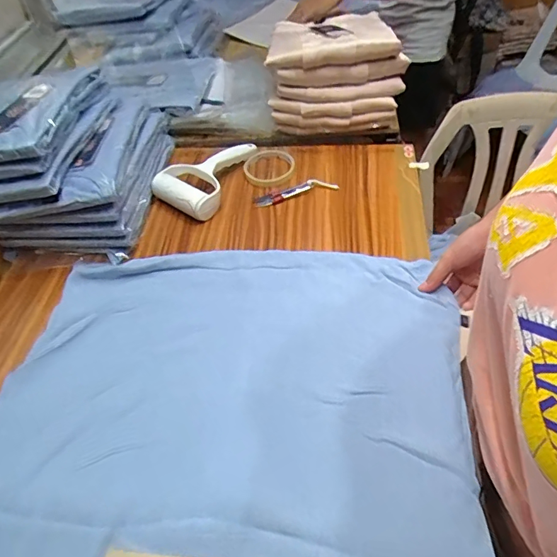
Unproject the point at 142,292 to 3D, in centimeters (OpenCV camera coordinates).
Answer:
(-18.7, 1.9, 60.9)

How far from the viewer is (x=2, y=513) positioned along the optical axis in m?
0.433

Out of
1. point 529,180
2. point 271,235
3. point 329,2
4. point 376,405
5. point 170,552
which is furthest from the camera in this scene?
point 329,2

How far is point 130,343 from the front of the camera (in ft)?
1.843

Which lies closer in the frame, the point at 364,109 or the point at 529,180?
the point at 529,180

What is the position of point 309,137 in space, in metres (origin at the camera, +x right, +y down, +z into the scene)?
(0.056, -0.253, 0.796)

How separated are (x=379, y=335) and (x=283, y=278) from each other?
151 millimetres

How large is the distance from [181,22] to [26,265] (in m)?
0.693

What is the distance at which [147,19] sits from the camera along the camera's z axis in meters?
0.948

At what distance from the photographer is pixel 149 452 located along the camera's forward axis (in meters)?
0.463

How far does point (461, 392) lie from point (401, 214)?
287 millimetres

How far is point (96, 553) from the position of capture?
1.340 feet

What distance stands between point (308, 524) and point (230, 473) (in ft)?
0.290

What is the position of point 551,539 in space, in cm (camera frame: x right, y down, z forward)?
(16.0, 15.3, 26.0)

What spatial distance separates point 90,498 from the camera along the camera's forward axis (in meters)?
0.437

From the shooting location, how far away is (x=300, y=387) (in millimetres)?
497

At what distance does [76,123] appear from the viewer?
64.8 centimetres

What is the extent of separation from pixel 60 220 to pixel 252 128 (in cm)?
37.7

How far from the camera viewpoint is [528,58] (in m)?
1.851

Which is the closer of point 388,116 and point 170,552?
point 170,552

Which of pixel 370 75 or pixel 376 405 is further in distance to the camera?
pixel 370 75

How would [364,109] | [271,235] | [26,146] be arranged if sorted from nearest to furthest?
[26,146] → [271,235] → [364,109]

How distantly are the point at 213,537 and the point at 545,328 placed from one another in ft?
1.110
